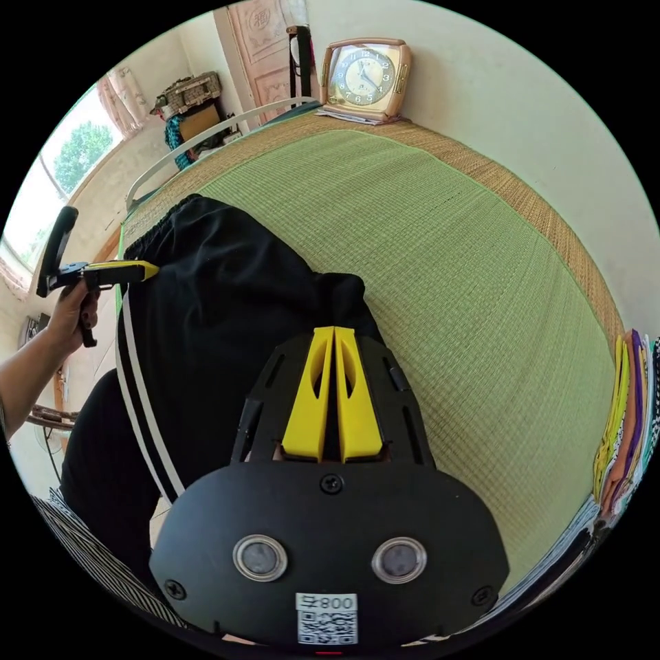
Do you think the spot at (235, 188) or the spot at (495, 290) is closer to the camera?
The spot at (495, 290), it seems.
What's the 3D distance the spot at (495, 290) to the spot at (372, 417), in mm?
About 229 millimetres.
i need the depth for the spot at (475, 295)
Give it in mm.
183 millimetres from the camera.
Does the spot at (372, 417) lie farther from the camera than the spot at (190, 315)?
No.
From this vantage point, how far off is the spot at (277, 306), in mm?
The camera is 180 millimetres from the spot at (277, 306).
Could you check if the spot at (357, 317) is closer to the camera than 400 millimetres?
Yes.
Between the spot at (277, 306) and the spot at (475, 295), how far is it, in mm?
Roughly 215 millimetres in a straight line.
